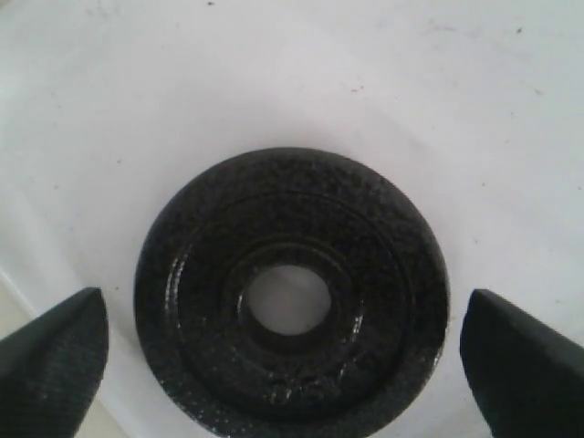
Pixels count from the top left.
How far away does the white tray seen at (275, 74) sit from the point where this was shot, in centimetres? 13.6 cm or so.
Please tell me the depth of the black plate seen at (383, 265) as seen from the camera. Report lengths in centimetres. Its depth is about 12.8 cm.
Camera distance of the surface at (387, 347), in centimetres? It's roughly 13.1 cm from the lens.
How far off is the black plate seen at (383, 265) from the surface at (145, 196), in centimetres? About 7.6 cm.
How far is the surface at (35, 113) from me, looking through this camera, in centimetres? Roughly 13.9 cm.
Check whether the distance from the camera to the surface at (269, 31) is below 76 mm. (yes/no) no
